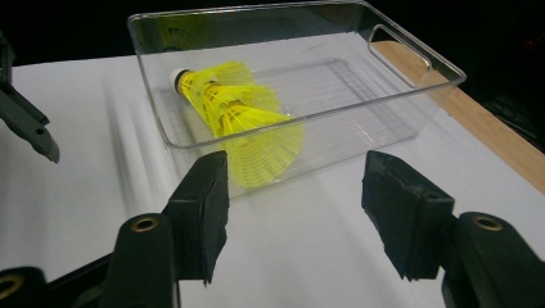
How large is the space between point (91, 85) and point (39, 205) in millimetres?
137

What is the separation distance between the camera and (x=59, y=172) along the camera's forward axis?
0.217 metres

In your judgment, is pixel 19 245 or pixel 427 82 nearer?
pixel 19 245

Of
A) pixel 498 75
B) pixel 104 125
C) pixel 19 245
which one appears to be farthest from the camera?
pixel 498 75

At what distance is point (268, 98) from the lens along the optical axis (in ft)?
0.734

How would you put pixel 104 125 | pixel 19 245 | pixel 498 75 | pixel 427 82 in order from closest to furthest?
1. pixel 19 245
2. pixel 104 125
3. pixel 427 82
4. pixel 498 75

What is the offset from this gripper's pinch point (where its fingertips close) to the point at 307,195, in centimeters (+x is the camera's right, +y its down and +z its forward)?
(2.1, 2.9, 12.4)

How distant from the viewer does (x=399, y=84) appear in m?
0.363

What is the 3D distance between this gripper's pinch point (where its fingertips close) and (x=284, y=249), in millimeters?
111

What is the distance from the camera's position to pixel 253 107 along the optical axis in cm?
21.7

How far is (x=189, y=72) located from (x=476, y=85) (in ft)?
5.344

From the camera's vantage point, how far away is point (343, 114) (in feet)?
0.652

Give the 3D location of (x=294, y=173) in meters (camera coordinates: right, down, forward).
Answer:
(0.020, 0.017, 0.243)

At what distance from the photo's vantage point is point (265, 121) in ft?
0.658

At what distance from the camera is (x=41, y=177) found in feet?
0.696

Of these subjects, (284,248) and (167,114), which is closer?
(284,248)

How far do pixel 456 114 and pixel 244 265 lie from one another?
1.113 ft

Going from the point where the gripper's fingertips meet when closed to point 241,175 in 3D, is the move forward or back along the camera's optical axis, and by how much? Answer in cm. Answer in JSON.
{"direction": "forward", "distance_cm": 9.0}

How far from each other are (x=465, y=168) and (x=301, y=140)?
0.637ft

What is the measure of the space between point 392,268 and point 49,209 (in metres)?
0.252

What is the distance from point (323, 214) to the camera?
22.6 cm

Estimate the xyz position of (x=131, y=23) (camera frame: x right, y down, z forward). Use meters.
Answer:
(-0.115, -0.107, 0.228)

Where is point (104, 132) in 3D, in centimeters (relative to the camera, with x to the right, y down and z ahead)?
(-14.9, -1.9, 24.7)

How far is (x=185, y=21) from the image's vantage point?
0.250 metres

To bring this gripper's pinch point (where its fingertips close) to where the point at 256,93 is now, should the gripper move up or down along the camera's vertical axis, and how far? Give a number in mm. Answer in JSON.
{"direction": "up", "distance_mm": 54}

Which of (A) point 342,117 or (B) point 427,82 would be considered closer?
(A) point 342,117

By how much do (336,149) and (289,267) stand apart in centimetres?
10.4
